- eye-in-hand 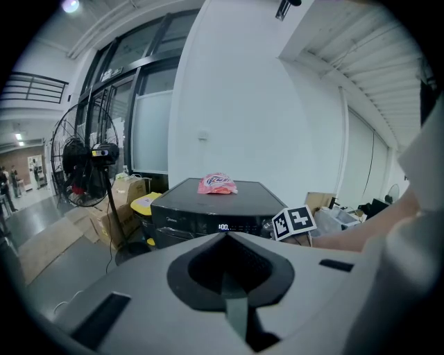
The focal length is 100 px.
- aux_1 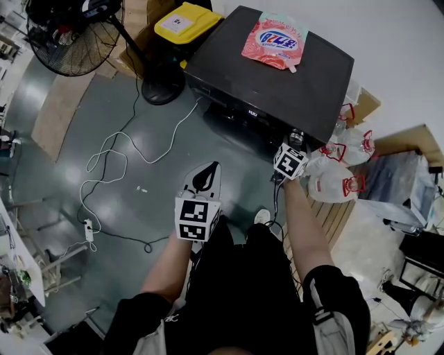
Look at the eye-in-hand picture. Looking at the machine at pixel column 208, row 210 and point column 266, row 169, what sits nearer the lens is the machine at pixel column 208, row 210.
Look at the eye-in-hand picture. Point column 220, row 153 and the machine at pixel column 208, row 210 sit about 76.6 cm from each other.
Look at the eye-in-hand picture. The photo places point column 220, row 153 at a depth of 103.8 cm.
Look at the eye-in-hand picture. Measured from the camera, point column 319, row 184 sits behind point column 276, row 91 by 22.9 cm.
